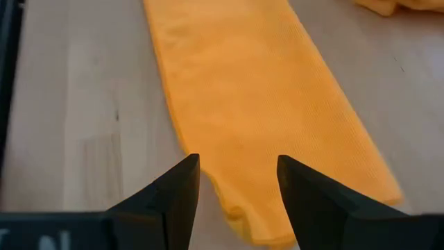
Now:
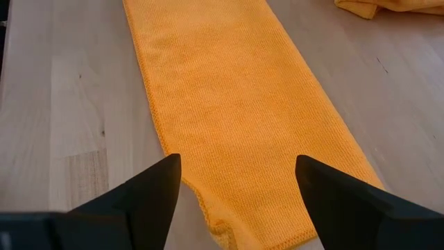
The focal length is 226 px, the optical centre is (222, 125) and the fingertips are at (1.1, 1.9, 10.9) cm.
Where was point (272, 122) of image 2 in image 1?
[286, 115]
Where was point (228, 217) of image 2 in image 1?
[242, 204]
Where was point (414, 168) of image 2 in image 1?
[426, 164]
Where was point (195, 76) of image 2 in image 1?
[210, 66]
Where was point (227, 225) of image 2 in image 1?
[241, 211]
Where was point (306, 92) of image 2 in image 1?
[321, 86]
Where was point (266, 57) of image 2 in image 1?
[281, 51]
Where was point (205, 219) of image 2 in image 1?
[221, 204]
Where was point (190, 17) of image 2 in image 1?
[206, 8]
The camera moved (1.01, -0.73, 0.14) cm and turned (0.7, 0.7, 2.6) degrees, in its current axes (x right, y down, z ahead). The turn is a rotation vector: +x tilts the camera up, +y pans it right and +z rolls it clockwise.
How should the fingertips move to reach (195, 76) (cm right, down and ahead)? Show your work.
Match in image 1: (210, 66)
Lens distortion: small
Without the rotation = (210, 66) rotated by (-0.7, -0.7, -2.6) degrees = (205, 70)
Disparity in x = 205 − 195 = 10 px
Pixels from centre = 205 − 222 = -17 px
Depth = (focal length × move right − pixels from centre × move ahead) ÷ disparity = (226 × 1.01 − (-17) × 0.14) ÷ 10 = (228.26 − (-2.38)) ÷ 10 = 230.64 ÷ 10 = 23.1 cm
Right of the camera = (x − centre x) × depth ÷ focal length = (195 − 222) × 23.1 ÷ 226 = -2.8 cm
Down from the camera = (y − centre y) × depth ÷ focal length = (76 − 125) × 23.1 ÷ 226 = -5.0 cm
Offset = (right, down, depth) − fingertips = (-2.8, -5.0, 23.1) − (1.1, 1.9, 10.9) = (-3.9, -6.9, 12.2) cm
Would the fingertips close on that exact spot? no
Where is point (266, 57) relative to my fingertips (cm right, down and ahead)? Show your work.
Match in image 1: (281, 51)
Lens distortion: small
Without the rotation = (281, 51) rotated by (-0.7, -0.7, -2.6) degrees = (275, 52)
Disparity in x = 275 − 266 = 9 px, too small to triangulate
Depth by eye ≈ 24.4 cm
Right of the camera = (x − centre x) × depth ÷ focal length = (266 − 222) × 24.4 ÷ 226 = 4.8 cm
Down from the camera = (y − centre y) × depth ÷ focal length = (57 − 125) × 24.4 ÷ 226 = -7.3 cm
Offset = (right, down, depth) − fingertips = (4.8, -7.3, 24.4) − (1.1, 1.9, 10.9) = (3.7, -9.2, 13.5) cm
Would the fingertips close on that exact spot? no
